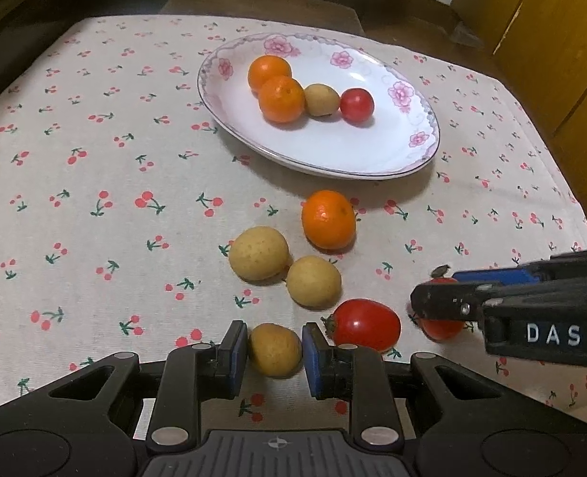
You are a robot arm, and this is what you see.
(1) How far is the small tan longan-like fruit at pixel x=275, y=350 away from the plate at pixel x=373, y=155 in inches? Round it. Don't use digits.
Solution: seven inches
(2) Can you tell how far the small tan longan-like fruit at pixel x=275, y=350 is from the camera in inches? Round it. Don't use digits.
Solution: six inches
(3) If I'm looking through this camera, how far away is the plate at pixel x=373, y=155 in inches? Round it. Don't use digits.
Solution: ten inches
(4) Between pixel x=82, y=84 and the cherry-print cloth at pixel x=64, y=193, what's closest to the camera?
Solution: the cherry-print cloth at pixel x=64, y=193
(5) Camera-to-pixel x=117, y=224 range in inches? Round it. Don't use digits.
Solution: seven inches
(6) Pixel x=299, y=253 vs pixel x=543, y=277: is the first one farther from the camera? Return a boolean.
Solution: true
